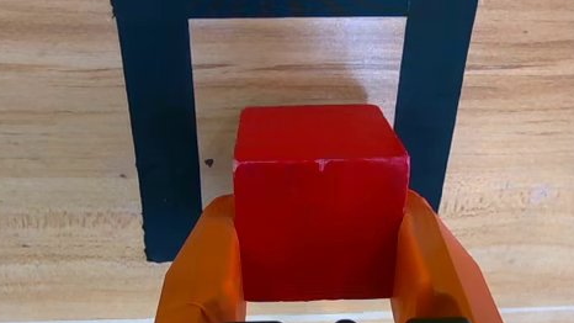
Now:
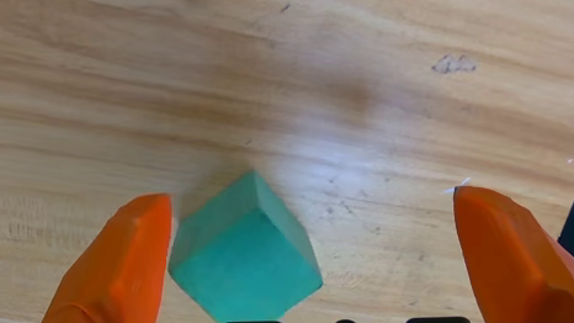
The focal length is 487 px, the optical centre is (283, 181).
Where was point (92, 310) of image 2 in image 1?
on the gripper
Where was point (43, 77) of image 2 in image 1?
out of view
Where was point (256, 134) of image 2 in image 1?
out of view
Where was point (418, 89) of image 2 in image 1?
out of view
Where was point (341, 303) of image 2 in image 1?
out of view
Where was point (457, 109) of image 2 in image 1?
out of view
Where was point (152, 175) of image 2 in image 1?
out of view
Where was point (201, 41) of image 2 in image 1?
out of view
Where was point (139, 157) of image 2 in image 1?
out of view
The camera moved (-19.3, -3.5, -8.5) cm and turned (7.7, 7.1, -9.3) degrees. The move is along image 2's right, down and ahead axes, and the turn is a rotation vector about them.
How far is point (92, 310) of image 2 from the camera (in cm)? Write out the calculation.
Match in image 1: it moves with the camera, so can't triangulate
Estimated depth: about 10.0 cm
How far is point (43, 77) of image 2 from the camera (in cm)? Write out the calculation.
Match in image 1: out of view, so can't triangulate
Estimated depth: about 18.0 cm
